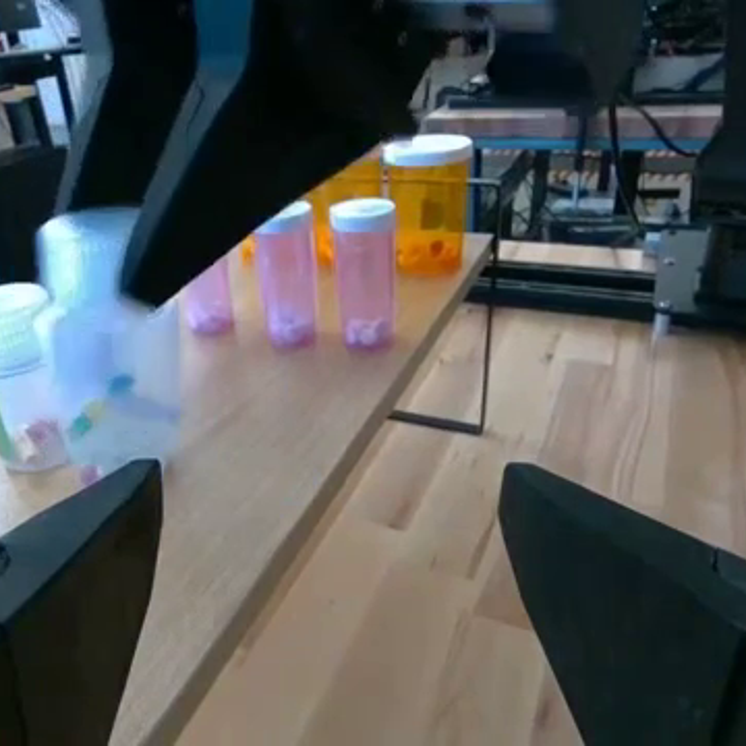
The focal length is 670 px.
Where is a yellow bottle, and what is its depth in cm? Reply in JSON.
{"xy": [429, 158], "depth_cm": 33.8}
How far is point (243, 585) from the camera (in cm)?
18.5
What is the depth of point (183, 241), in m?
0.157
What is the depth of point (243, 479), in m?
0.227
